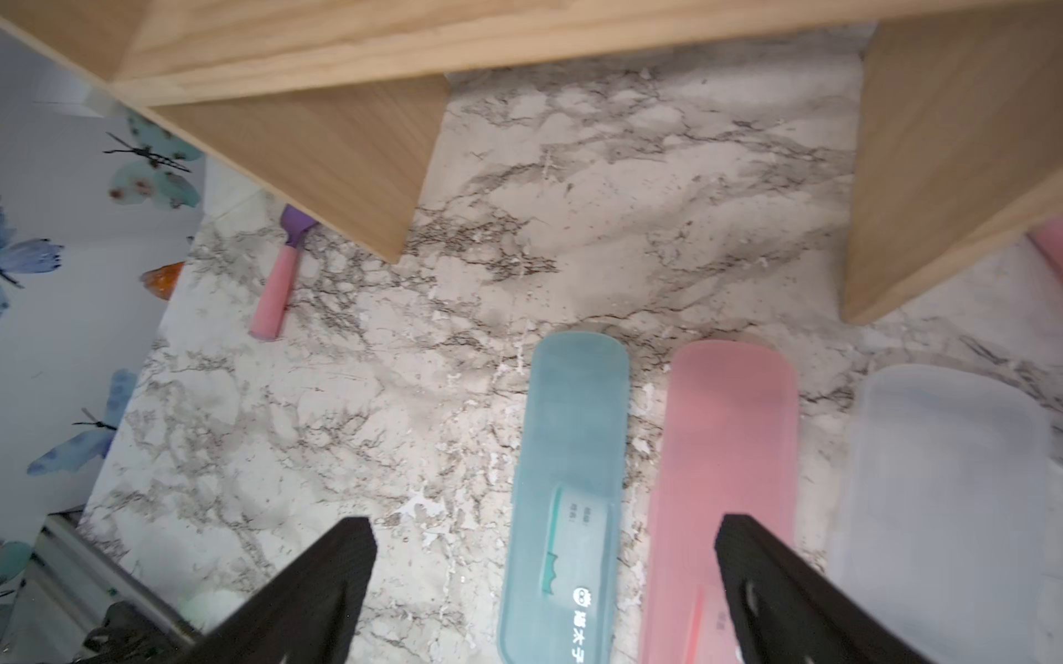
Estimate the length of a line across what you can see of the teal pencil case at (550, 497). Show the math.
Physical size ≈ 7.6 cm
Opposite edges: (512, 494), (620, 505)
Apparent size = √((620 − 512)² + (505 − 494)²) = 109 px
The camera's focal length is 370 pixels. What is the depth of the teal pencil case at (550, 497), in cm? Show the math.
Distance from the camera = focal length × physical size / apparent size = 370 × 7.6 / 109 = 25.8 cm
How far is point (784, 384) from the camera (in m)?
0.229
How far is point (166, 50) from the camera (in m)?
0.175
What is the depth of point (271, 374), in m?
0.408
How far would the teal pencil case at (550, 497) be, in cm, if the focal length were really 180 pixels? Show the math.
Distance from the camera = focal length × physical size / apparent size = 180 × 7.6 / 109 = 12.6 cm
